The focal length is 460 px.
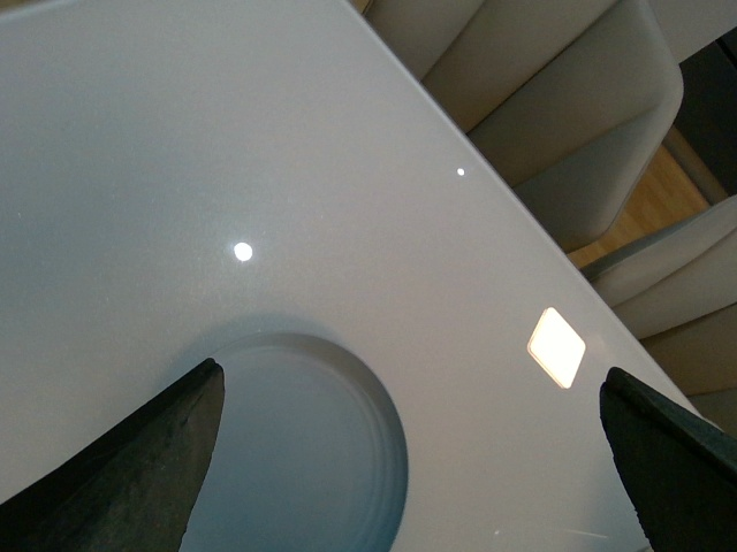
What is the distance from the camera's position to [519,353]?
0.527m

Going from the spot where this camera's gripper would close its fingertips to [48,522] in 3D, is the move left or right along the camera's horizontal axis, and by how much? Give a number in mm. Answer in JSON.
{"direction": "left", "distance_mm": 50}

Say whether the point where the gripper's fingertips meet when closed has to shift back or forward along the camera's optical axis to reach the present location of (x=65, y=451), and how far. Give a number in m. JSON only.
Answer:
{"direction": "forward", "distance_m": 0.186}

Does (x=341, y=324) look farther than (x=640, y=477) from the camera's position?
Yes

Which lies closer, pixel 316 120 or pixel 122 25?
pixel 122 25

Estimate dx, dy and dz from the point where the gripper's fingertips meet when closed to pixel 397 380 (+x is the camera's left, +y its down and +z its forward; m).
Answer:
(-0.019, 0.069, 0.323)

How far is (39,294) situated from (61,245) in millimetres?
40

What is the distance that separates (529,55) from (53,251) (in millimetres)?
615

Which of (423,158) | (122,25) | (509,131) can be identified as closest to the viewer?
(122,25)

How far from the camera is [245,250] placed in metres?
0.399

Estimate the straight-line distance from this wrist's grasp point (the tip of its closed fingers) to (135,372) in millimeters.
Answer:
283

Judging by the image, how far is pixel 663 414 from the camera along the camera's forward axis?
0.082 meters

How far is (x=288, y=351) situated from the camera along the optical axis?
368 mm

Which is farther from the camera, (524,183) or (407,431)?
(524,183)

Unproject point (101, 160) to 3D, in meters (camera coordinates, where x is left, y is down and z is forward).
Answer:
(0.214, -0.098, 0.366)

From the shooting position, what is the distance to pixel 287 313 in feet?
1.294

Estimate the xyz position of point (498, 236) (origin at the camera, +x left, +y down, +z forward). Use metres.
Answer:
(-0.164, -0.059, 0.581)

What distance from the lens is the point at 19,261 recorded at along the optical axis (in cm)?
31.2

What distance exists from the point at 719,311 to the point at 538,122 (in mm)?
405

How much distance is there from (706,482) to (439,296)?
1.396 feet

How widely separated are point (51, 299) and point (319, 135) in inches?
11.68

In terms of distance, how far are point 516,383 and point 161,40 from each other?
501 millimetres

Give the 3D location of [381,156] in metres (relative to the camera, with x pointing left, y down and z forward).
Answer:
(-0.016, -0.144, 0.527)

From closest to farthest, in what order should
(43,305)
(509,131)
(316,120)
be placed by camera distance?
(43,305) → (316,120) → (509,131)

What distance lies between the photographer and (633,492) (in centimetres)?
8.8

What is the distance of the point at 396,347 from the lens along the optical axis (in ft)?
1.436

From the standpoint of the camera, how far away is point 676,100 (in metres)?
0.589
